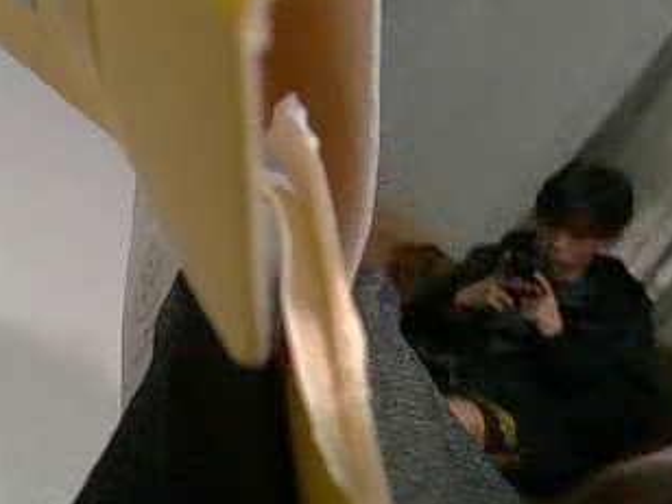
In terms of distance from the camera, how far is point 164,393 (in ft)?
0.24

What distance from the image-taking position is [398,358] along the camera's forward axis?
75mm

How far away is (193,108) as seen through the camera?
0.07 meters

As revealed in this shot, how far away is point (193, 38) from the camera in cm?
7.1

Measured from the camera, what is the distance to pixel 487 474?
76mm

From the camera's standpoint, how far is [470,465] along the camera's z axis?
2.95 inches

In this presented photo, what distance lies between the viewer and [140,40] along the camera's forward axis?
0.08 metres
